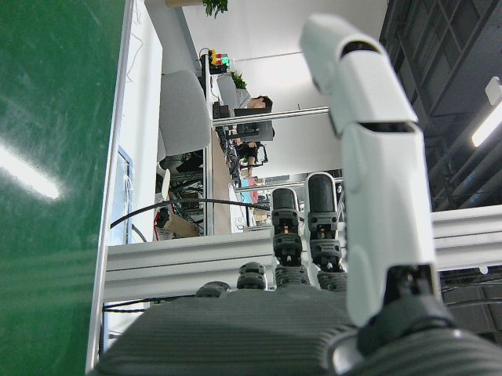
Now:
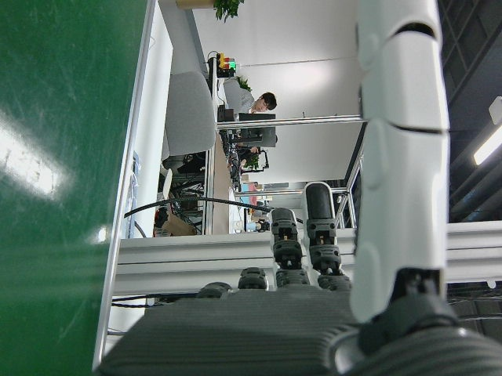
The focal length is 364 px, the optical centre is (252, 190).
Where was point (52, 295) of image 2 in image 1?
[39, 307]
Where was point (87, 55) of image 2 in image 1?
[62, 68]
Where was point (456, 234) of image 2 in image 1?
[442, 222]
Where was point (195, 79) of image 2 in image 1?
[187, 78]
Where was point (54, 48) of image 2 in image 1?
[26, 65]
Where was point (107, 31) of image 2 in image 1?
[83, 42]
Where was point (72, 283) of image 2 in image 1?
[59, 293]
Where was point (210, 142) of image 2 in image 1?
[206, 140]
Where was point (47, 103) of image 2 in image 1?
[22, 119]
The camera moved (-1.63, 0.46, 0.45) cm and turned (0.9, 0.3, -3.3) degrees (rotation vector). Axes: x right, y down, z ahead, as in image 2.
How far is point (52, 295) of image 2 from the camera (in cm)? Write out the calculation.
Match in image 1: (39, 307)
Lens distortion: small
Without the rotation = (39, 307) rotated by (-0.9, -0.3, 3.3) degrees = (29, 301)
Disparity in x = 29 - 52 = -23 px
Pixels from centre = 29 - 252 = -223 px
Depth = (focal length * move right - pixels from centre * move ahead) / disparity = (364 * (-1.63) - (-223) * 0.45) / (-23) = (-593.32 - (-100.35)) / (-23) = -492.97 / (-23) = 21.4 cm
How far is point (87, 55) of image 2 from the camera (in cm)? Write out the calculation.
Match in image 1: (62, 68)
Lens distortion: small
Without the rotation = (62, 68) rotated by (-0.9, -0.3, 3.3) degrees = (68, 63)
Disparity in x = 68 - 87 = -19 px
Pixels from centre = 68 - 252 = -184 px
Depth = (focal length * move right - pixels from centre * move ahead) / disparity = (364 * (-1.63) - (-184) * 0.45) / (-19) = (-593.32 - (-82.8)) / (-19) = -510.52 / (-19) = 26.9 cm
